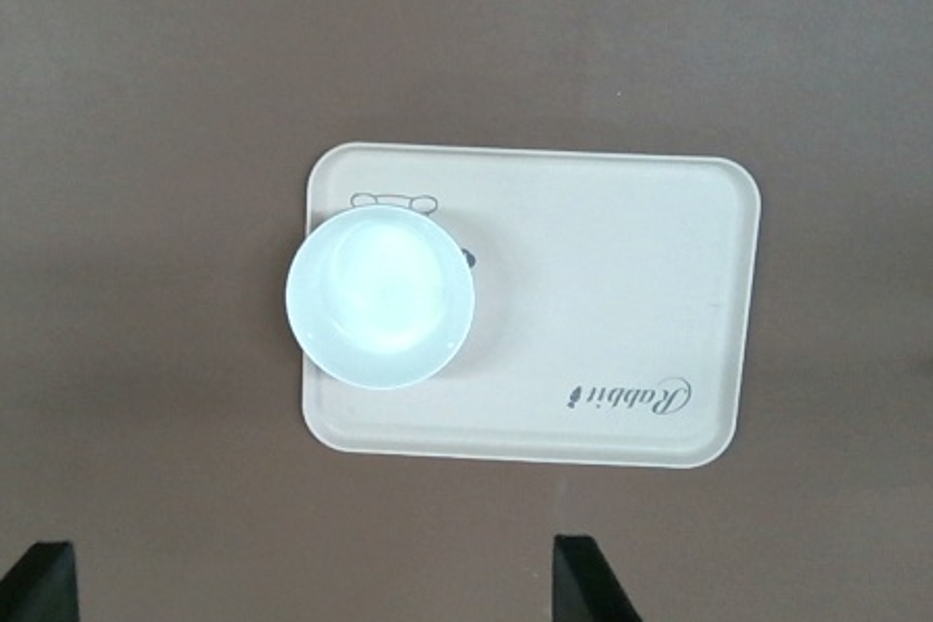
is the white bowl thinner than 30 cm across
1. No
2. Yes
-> 2
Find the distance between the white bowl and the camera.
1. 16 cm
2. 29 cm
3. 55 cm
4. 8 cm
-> 3
